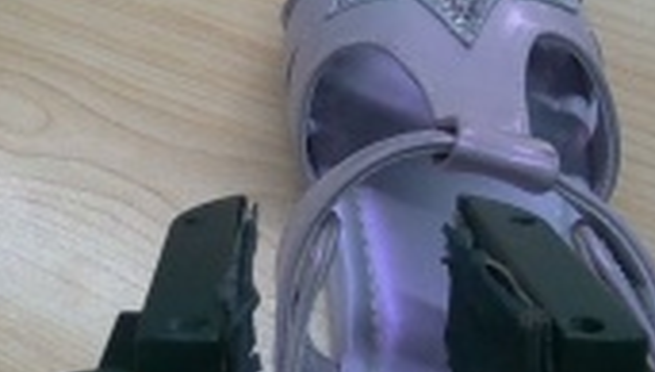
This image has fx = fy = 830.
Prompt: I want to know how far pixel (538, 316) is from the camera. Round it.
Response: 8 cm

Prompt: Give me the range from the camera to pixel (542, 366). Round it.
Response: 8 cm

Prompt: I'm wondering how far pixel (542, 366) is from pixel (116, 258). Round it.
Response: 13 cm

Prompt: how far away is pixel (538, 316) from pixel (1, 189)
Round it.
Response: 15 cm

